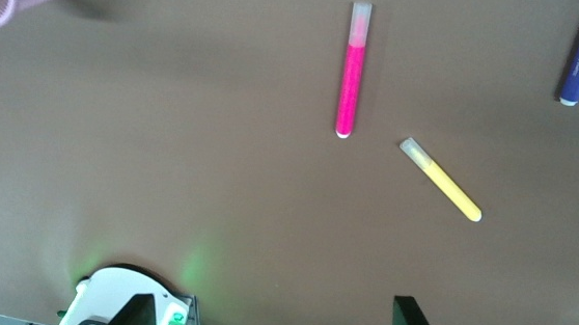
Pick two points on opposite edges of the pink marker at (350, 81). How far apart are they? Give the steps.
Real size ≈ 13.0 cm
Opposite edges: (342, 137), (363, 3)
Size in the image = √((363 - 342)² + (137 - 3)²) = 136 px
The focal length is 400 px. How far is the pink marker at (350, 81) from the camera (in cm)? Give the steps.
Depth = focal length · real size / size in the image = 400 · 13.0 / 136 = 38.2 cm
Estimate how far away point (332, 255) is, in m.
0.54
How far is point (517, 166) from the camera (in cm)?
41.5
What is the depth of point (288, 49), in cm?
38.1
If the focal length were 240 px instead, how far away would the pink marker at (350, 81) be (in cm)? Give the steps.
Depth = focal length · real size / size in the image = 240 · 13.0 / 136 = 22.9 cm
